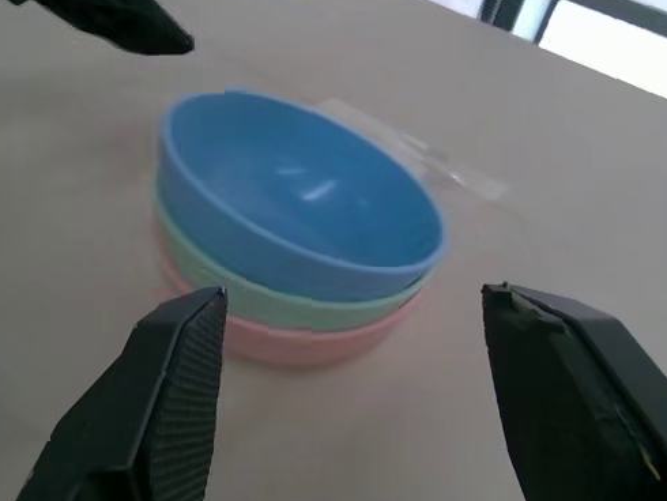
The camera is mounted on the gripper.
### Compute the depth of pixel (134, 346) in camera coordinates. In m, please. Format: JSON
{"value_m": 0.072}

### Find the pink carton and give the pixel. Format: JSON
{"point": null}

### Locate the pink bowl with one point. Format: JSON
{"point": [312, 342]}

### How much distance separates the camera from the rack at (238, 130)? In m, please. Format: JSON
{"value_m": null}

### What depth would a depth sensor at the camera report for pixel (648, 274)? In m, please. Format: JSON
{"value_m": 0.381}

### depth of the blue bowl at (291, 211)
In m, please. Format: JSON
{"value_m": 0.303}

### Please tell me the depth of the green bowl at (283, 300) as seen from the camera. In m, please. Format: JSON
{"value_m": 0.212}

